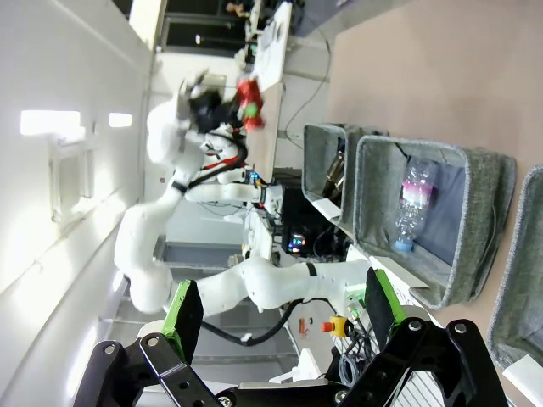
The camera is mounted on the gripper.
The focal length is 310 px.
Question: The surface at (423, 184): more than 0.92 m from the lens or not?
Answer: no

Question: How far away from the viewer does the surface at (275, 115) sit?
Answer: 1.81 m

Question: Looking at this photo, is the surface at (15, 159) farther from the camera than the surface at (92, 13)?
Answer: no

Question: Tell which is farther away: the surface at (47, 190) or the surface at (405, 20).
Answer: the surface at (47, 190)

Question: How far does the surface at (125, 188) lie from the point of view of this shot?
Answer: 4.33 m

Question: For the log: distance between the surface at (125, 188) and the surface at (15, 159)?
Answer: 2.74 m

